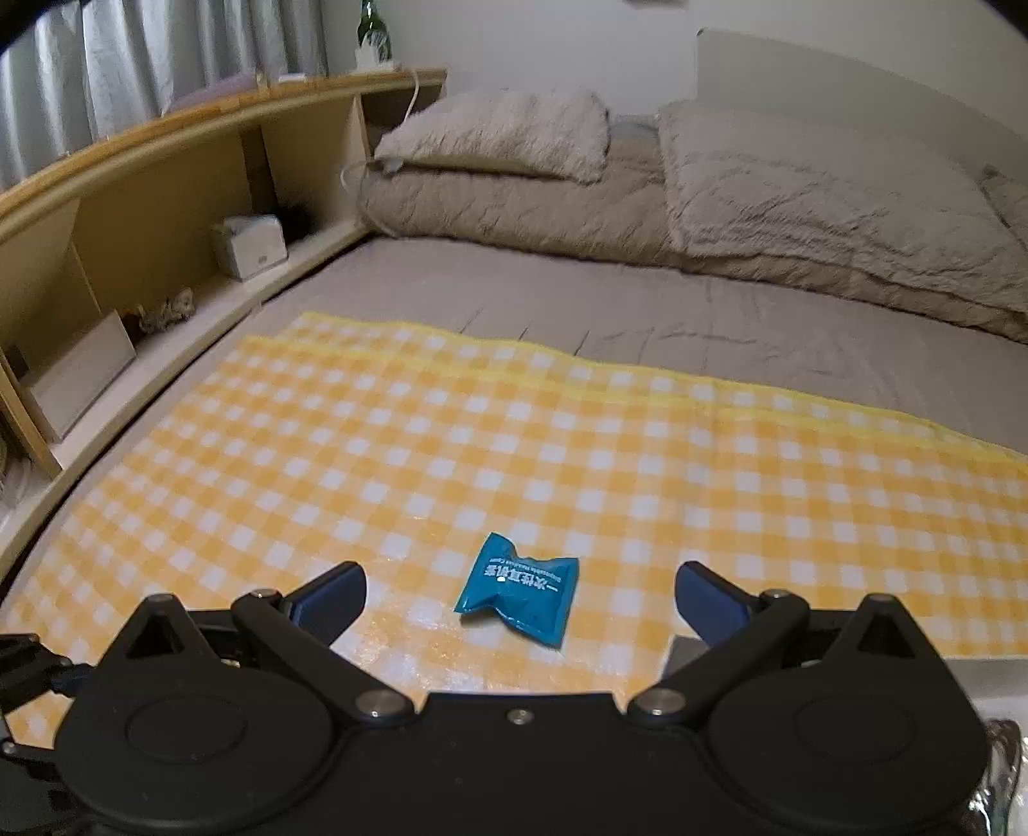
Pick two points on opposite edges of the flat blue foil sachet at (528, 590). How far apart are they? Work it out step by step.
Actual size ≈ 6.5 cm
Edges: (471, 569), (571, 606)
Apparent size = sqrt((571 - 471)^2 + (606 - 569)^2) = 107 px
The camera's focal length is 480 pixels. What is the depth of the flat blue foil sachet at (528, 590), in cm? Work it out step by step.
Distance = focal length * actual size / apparent size = 480 * 6.5 / 107 = 29.2 cm
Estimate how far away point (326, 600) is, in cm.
10.5
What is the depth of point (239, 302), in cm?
55.2
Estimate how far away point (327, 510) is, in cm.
33.4
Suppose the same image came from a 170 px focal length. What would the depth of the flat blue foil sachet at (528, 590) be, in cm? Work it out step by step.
Distance = focal length * actual size / apparent size = 170 * 6.5 / 107 = 10.3 cm
